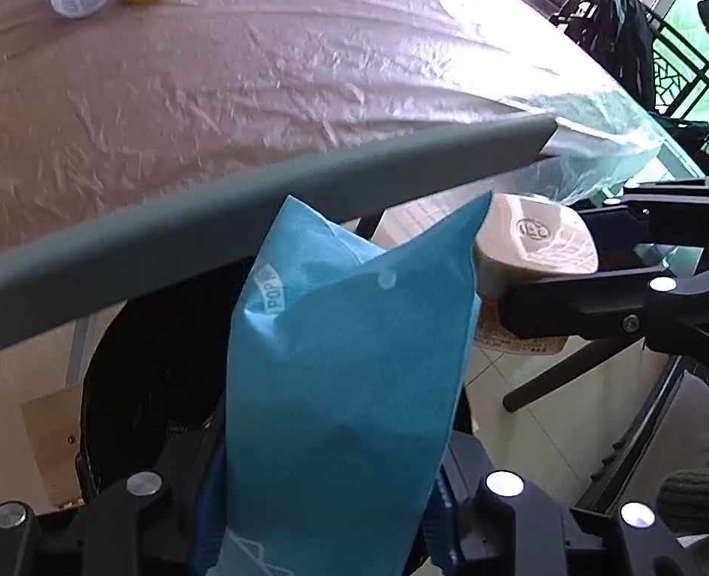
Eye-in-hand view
1. What depth does the camera see the spot at pixel (558, 51) at?
[a] 0.523 meters
[b] 0.331 meters
[c] 0.825 meters
[d] 1.303 meters
b
2. Tell me the distance between the camera and the spot at pixel (686, 241).
[a] 0.070 meters
[b] 0.148 meters
[c] 0.314 meters
[d] 0.667 meters
b
3. Need the farther of the spot at pixel (490, 327) and the spot at pixel (630, 156) from the camera.
[a] the spot at pixel (490, 327)
[b] the spot at pixel (630, 156)
b
4. Say whether the spot at pixel (582, 456) is located less than 0.54 meters from the camera that shot this.
[a] Yes
[b] No
b
5. please estimate depth for the spot at pixel (102, 31)
[a] 0.095 meters
[b] 0.191 meters
[c] 0.047 meters
b
6. Could you tell me how far apart the spot at pixel (490, 327) and the spot at pixel (582, 456) really are?
[a] 1.049 meters
[b] 1.990 meters
a
